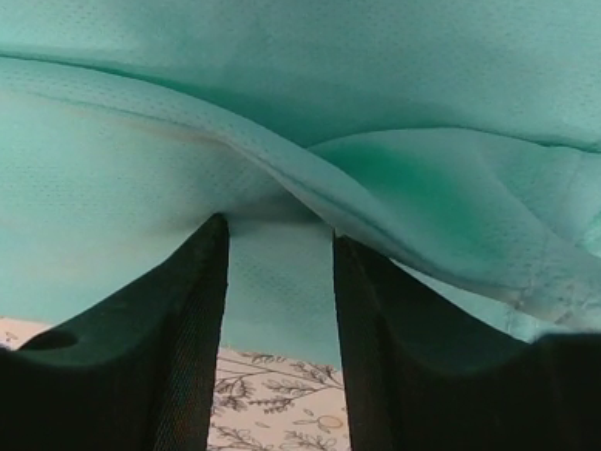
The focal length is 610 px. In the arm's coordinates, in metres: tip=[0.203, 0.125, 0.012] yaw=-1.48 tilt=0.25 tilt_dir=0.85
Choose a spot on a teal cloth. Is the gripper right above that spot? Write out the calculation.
Teal cloth: pixel (450, 19)
Going straight down, the gripper lands at: (279, 226)
Offset right in the image: about 0.031 m
Offset up in the image: about 0.057 m
Image right, in the arm's axes = (cos(yaw), sin(yaw)) = (cos(-1.48), sin(-1.48)) = (0.091, -0.996)
Image up, in the arm's axes = (-sin(yaw), cos(yaw)) = (0.996, 0.091)
Move = offset right * image right + offset up * image up = 0.031 * (0.091, -0.996) + 0.057 * (0.996, 0.091) = (0.060, -0.026) m
Target = tip + move = (0.203, 0.125) + (0.060, -0.026) = (0.263, 0.099) m
Distance to move = sqrt(0.060^2 + (-0.026)^2) = 0.065 m
Lined up (within 0.02 m)? 0.065 >= 0.02, so no
